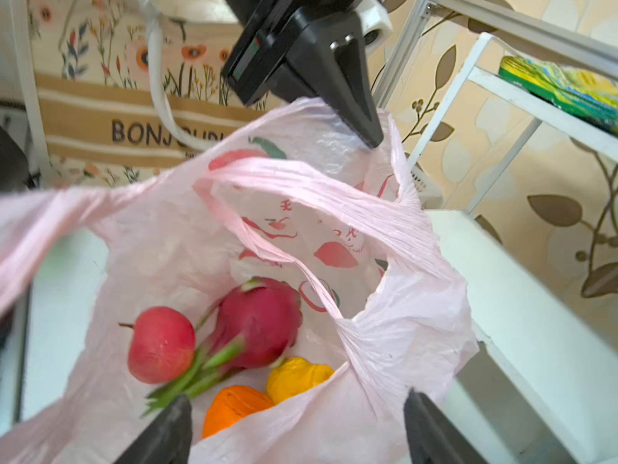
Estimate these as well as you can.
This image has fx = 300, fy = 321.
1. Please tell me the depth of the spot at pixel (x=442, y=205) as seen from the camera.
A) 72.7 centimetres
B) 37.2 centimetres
A) 72.7 centimetres
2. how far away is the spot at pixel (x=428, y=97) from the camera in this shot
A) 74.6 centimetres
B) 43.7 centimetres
A) 74.6 centimetres
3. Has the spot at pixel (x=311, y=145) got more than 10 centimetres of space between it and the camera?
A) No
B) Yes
B) Yes
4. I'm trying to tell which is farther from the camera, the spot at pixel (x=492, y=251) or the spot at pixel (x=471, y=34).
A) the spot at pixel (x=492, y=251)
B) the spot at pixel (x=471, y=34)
B) the spot at pixel (x=471, y=34)
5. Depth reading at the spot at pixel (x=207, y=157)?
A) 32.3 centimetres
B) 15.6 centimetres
B) 15.6 centimetres
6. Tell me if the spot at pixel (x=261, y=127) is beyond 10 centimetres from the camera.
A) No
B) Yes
B) Yes
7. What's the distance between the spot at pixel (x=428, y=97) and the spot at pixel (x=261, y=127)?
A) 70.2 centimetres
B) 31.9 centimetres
A) 70.2 centimetres
